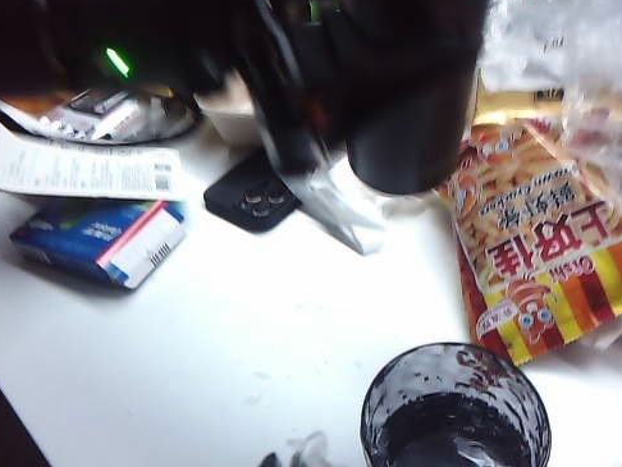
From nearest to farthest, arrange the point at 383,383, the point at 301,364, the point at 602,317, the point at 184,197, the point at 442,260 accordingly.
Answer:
the point at 383,383
the point at 602,317
the point at 301,364
the point at 442,260
the point at 184,197

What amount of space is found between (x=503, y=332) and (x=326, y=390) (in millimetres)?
116

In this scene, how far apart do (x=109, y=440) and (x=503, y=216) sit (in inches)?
11.20

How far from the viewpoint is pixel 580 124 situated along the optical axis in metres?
0.385

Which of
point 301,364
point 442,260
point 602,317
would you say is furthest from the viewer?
point 442,260

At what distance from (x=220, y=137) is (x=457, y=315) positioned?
1.018ft

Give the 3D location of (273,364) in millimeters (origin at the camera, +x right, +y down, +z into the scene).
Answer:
(-25, 87, 389)

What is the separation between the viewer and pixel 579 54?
40.9cm

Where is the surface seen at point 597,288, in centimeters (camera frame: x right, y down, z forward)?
(17.1, 3.3, 34.1)

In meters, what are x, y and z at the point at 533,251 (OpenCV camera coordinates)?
(0.139, 0.011, 0.358)

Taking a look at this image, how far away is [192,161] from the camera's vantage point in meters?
0.563

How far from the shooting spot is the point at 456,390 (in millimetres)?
288

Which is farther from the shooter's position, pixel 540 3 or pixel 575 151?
pixel 540 3

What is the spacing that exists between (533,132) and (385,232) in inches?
5.20

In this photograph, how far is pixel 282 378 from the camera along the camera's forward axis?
37.9 cm

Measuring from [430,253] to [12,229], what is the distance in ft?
1.204

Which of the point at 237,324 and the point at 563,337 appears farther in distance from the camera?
the point at 237,324

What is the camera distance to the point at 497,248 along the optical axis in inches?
14.55

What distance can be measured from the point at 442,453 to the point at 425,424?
22mm

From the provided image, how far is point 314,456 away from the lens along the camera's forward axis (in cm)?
33.9

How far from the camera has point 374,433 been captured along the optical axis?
271 millimetres

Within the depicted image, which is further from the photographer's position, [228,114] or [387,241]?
[228,114]

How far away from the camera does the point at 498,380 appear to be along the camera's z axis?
10.47 inches
